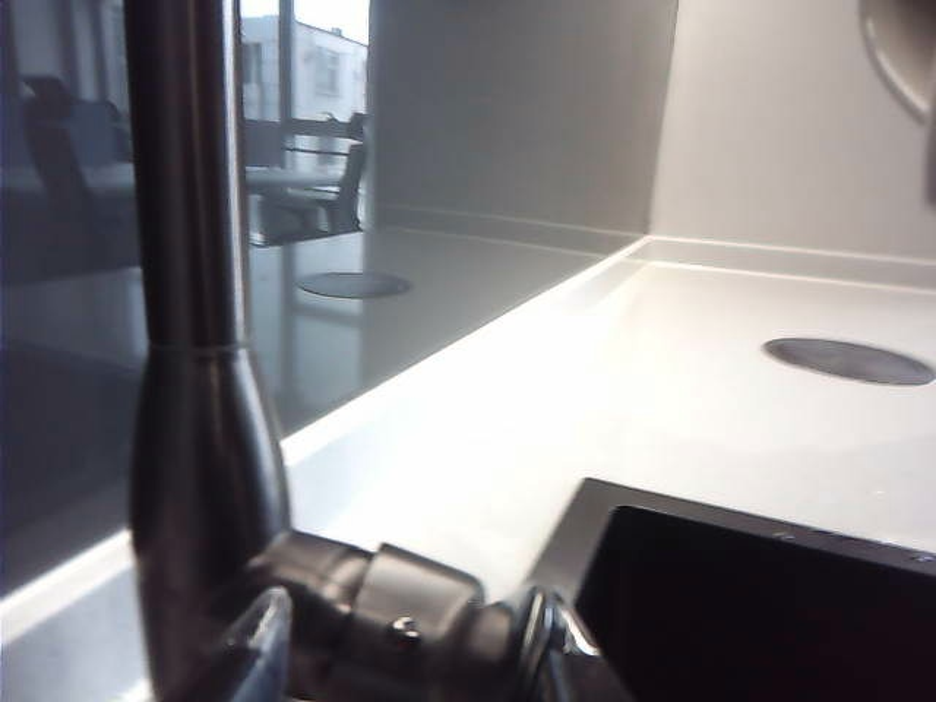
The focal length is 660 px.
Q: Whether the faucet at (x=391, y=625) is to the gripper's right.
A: No.
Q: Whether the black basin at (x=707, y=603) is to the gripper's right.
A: Yes.
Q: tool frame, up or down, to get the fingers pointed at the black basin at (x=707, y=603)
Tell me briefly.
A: The gripper should go down.
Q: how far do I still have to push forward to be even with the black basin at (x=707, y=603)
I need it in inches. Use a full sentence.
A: The forward distance from the fingertips along the tool axis to the black basin at (x=707, y=603) is 7.7 inches.
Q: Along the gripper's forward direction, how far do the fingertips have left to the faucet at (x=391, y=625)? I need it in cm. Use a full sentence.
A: The axial distance from the jaws to the faucet at (x=391, y=625) is 3.7 centimeters.
